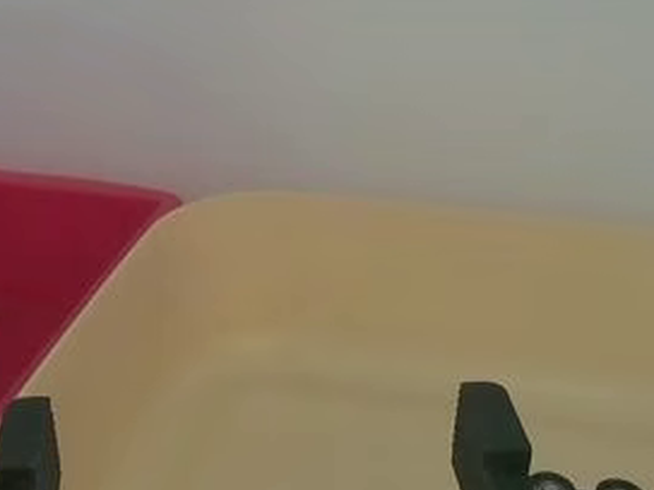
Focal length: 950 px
closest to lens, the spot at (x=268, y=39) or the spot at (x=506, y=440) - the spot at (x=506, y=440)
camera proximity the spot at (x=68, y=356) vs the spot at (x=623, y=202) - the spot at (x=68, y=356)
the spot at (x=465, y=359) observed depth - 41.4cm
the spot at (x=390, y=1) depth from viewpoint - 40.2cm
